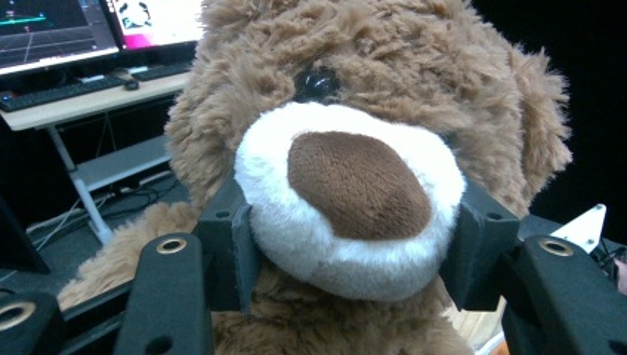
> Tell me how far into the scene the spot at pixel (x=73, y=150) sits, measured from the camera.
Approximately 1.618 m.
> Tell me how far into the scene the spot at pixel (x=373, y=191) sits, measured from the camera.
Approximately 0.077 m.
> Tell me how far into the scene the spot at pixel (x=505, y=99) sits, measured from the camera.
Approximately 0.097 m.
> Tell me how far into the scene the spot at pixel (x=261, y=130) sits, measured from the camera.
Approximately 0.087 m.
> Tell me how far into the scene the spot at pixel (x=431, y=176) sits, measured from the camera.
Approximately 0.084 m.
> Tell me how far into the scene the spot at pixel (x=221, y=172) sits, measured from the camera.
Approximately 0.101 m.
